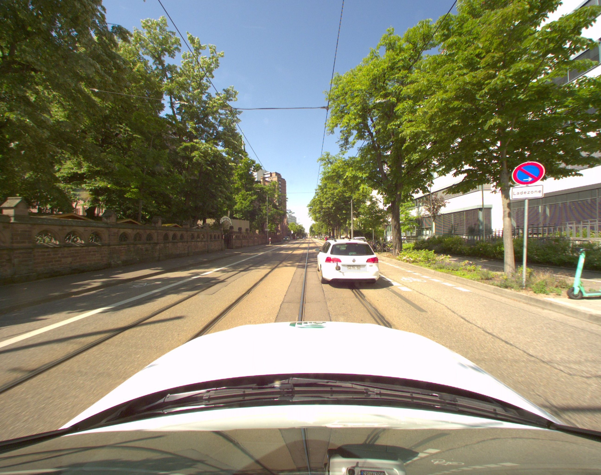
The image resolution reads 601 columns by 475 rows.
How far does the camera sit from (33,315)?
16.3ft

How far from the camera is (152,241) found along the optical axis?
14.3 meters

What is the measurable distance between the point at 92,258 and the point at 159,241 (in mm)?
4586

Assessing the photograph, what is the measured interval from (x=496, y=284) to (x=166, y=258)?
17.4 metres

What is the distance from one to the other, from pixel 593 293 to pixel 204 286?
34.5 feet

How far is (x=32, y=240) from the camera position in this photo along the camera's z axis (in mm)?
7929

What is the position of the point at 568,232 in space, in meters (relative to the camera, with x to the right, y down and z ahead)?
(16.66, -0.23, 14.23)

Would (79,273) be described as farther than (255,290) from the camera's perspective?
Yes

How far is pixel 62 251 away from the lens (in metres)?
8.91

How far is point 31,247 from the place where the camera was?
310 inches

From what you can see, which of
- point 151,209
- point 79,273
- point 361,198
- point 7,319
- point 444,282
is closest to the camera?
point 7,319

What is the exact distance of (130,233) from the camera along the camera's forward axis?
12.4 m

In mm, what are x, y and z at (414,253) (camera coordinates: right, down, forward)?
(6263, 984, 12816)

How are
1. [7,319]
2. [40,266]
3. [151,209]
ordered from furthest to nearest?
[151,209]
[40,266]
[7,319]

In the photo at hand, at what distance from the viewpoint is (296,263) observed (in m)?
12.9

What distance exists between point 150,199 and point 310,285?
20.1 m

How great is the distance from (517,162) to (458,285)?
425cm

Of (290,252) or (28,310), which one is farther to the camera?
(290,252)

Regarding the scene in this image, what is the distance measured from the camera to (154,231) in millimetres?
14281

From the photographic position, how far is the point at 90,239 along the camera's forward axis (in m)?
10.3

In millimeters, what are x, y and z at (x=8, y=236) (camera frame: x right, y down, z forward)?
(-9666, 11, 7335)

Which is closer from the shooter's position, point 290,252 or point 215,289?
point 215,289

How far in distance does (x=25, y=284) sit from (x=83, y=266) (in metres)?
2.25
